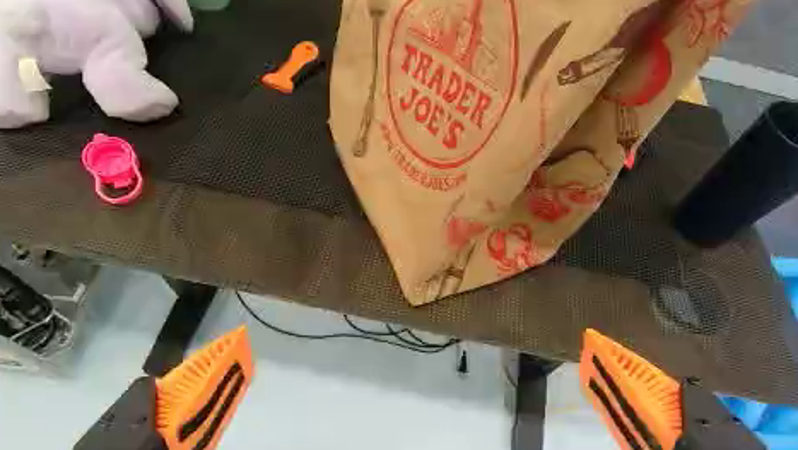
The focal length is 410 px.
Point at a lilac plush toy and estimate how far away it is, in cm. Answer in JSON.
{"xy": [62, 12], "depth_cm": 42.9}
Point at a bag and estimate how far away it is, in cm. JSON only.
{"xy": [525, 24], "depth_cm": 29.3}
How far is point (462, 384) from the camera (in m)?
1.030
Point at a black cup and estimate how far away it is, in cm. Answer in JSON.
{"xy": [790, 146], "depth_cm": 38.7}
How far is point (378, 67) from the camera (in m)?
0.442
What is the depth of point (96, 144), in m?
0.452
